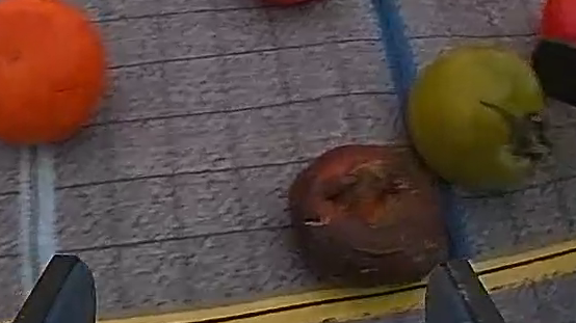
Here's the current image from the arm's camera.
For the dark brown fruit at pixel column 367, row 211 versus the green tomato at pixel column 476, row 103 in the camera frame, the vertical direction is down.
For the green tomato at pixel column 476, row 103 to be centred across the width of the image, it must move to the left.
Horizontal move in the image needed to bring the green tomato at pixel column 476, row 103 to the dark brown fruit at pixel column 367, row 211: left.
